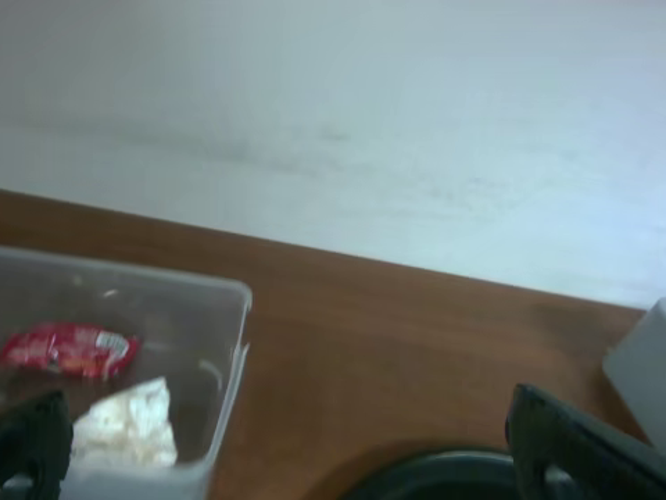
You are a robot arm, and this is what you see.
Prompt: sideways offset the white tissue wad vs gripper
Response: For the white tissue wad: 138 mm left.

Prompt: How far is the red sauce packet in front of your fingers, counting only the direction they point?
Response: The red sauce packet is 270 mm ahead.

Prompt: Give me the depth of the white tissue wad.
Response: It's about 363 mm away.

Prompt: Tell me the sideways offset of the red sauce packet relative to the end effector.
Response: Just about 217 mm left.

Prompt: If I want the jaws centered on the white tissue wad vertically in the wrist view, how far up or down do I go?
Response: Looks like 222 mm down.

